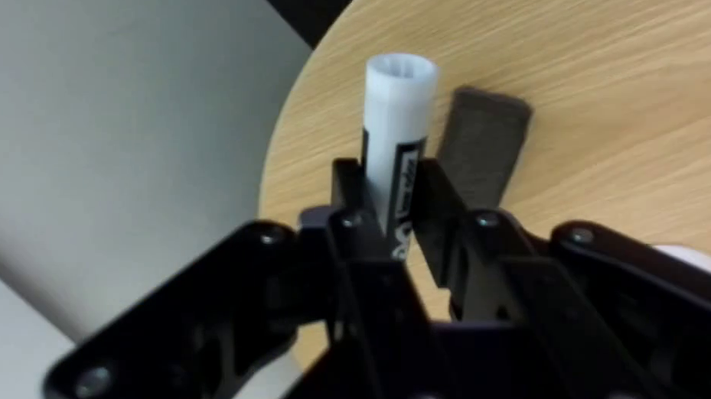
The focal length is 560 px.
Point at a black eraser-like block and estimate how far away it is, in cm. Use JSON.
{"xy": [487, 123], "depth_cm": 36.4}
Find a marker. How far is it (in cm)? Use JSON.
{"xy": [402, 73], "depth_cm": 15.1}
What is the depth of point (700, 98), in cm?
34.0
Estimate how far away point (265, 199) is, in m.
0.495
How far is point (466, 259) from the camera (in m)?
0.119
